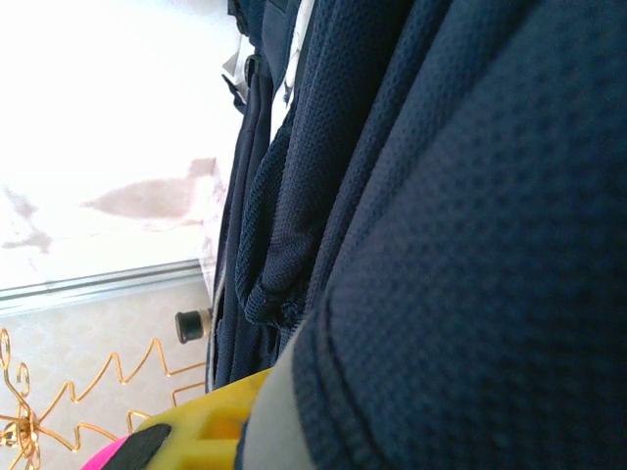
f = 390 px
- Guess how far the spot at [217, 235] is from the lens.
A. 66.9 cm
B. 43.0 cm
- A. 66.9 cm
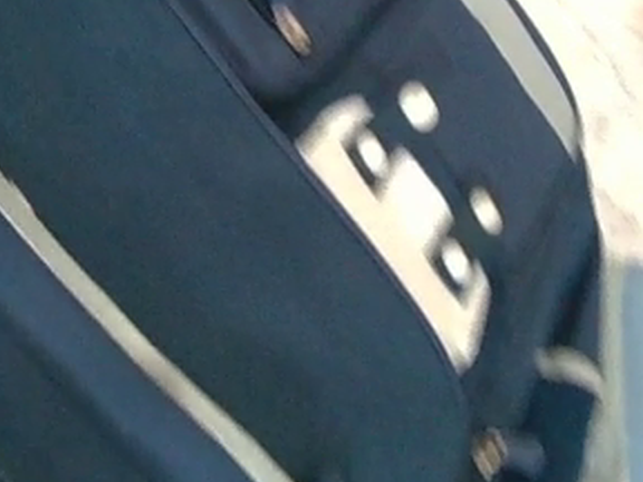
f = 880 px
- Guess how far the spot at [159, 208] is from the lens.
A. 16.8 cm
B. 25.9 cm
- B. 25.9 cm
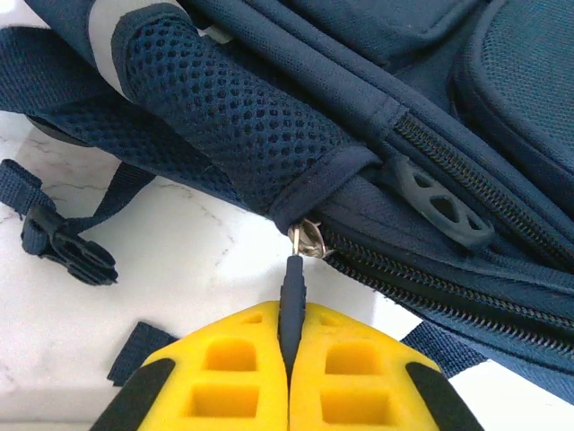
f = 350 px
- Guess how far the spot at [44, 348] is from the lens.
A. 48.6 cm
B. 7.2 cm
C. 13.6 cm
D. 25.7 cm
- C. 13.6 cm
